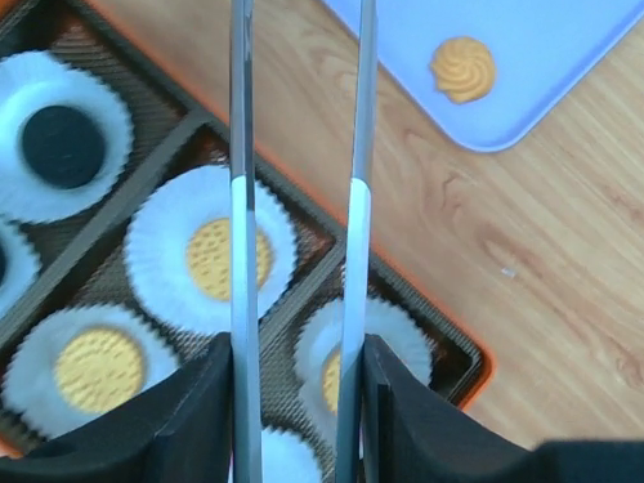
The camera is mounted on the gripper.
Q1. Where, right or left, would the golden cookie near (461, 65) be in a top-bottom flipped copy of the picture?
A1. right

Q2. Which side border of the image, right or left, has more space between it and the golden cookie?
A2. left

